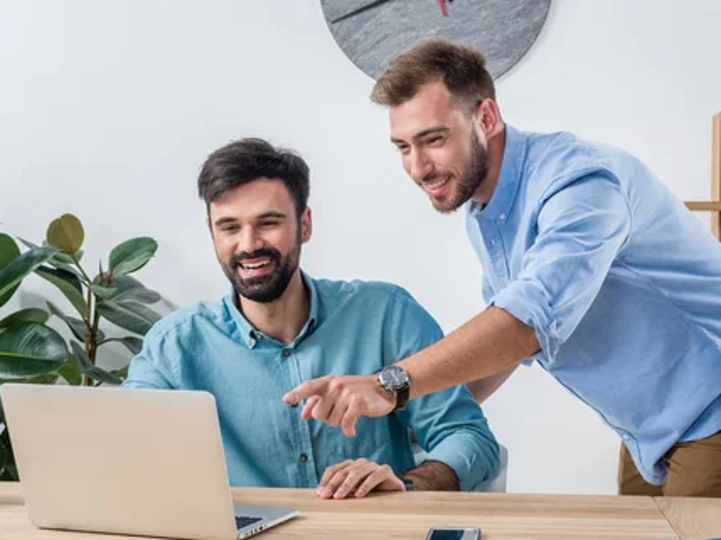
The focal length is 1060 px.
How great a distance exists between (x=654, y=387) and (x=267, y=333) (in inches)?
32.0

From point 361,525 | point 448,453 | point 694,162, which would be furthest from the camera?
point 694,162

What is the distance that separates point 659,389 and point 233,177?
0.99 meters

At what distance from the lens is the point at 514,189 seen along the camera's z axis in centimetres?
213

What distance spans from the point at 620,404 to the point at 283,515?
87cm

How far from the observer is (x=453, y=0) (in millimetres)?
3330

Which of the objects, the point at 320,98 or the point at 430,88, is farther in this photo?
the point at 320,98

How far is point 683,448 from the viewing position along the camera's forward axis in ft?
7.09

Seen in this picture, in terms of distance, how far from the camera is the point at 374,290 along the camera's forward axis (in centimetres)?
232

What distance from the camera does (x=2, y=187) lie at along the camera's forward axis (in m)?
3.54

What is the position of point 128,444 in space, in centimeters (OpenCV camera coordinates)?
(-32, 24, 145)

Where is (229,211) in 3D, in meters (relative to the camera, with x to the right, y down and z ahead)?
(-0.28, -0.13, 2.27)

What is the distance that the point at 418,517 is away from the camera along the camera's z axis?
158 cm

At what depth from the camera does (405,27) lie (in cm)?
335

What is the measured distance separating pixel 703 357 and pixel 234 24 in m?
1.98

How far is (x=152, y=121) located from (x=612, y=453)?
5.99 ft

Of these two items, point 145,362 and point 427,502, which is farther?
point 145,362

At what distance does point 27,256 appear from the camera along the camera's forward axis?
3.00 meters

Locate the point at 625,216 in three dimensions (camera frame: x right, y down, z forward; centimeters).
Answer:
(47, -10, 188)

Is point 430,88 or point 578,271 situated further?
point 430,88

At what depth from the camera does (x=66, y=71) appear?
3.50 metres

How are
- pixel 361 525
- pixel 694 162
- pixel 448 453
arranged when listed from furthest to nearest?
pixel 694 162
pixel 448 453
pixel 361 525

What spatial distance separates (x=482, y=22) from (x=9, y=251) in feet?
5.25
